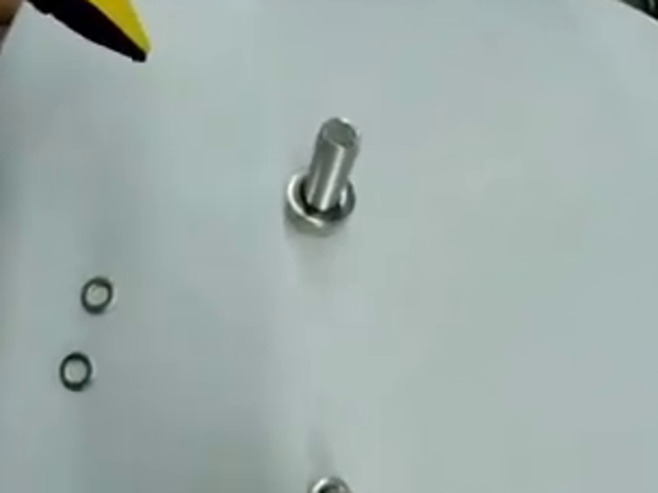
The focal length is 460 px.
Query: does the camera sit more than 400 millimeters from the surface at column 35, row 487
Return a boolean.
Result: False
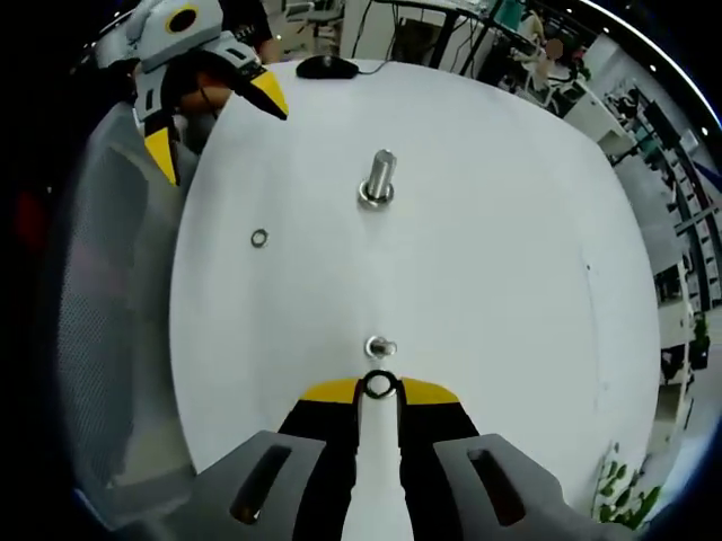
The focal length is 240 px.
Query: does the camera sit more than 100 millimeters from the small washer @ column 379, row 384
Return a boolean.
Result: True
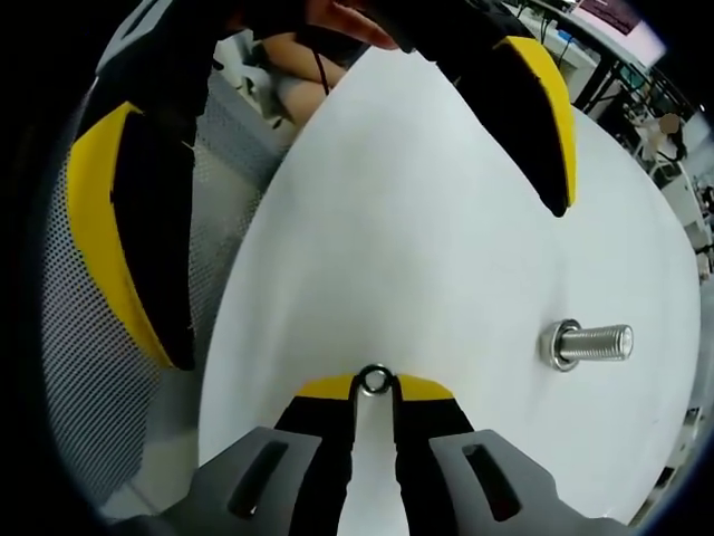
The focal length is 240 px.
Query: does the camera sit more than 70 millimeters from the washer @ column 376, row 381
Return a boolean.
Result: True
